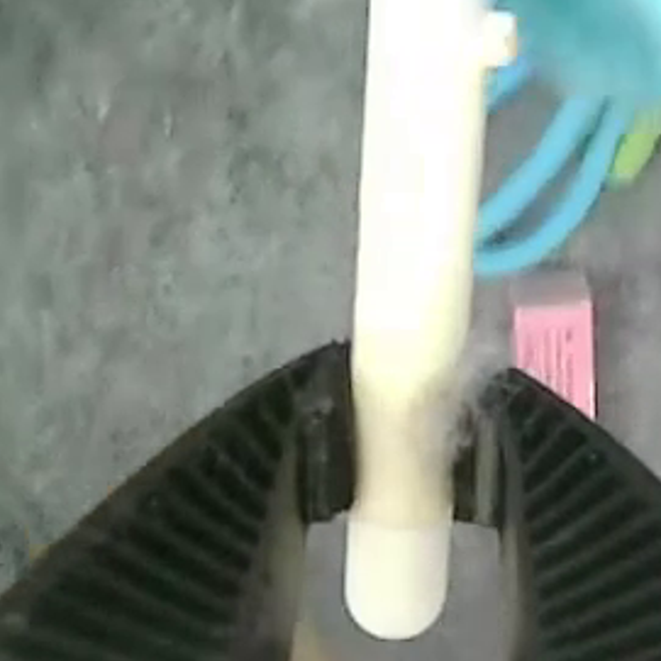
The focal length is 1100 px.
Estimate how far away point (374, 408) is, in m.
0.12
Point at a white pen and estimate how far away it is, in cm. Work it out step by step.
Position in the image: (423, 113)
Endpoints: (361, 174), (478, 182)
Span in pixels = √((478 - 361)² + (182 - 174)²) = 117 px
True span ≈ 1.2 cm
Depth = focal length · true span / span in pixels = 1100 · 1.2 / 117 = 11.3 cm
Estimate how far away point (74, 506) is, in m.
0.25
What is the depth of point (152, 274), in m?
0.23
